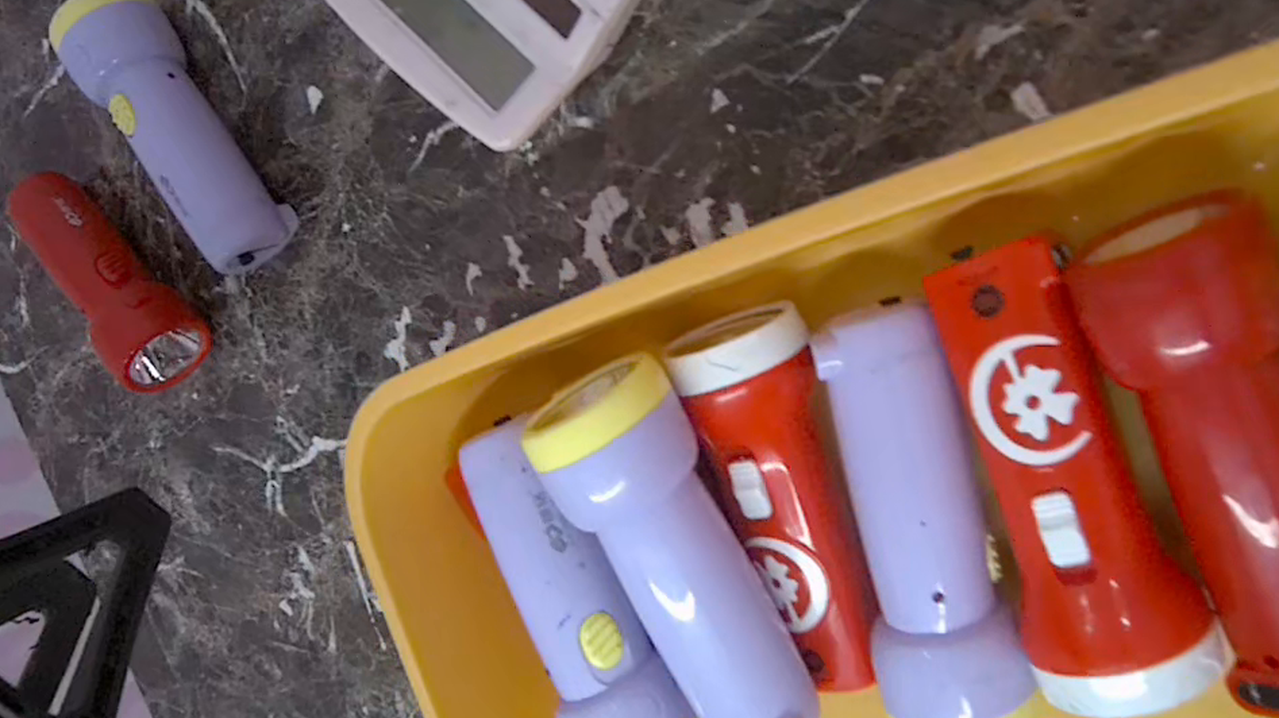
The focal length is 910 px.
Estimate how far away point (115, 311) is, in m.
0.422
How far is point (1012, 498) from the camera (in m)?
0.233
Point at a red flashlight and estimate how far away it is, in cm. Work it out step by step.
Position in the image: (153, 338)
Edge pixels: (14, 191), (185, 376)
Apparent size = √((185 - 14)² + (376 - 191)²) = 252 px
Physical size ≈ 12.4 cm
Depth = focal length × physical size / apparent size = 910 × 12.4 / 252 = 44.8 cm
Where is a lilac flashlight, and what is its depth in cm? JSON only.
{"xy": [612, 446], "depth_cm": 25.4}
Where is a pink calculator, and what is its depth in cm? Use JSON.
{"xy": [494, 29], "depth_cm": 32.0}
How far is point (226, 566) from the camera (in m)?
0.474
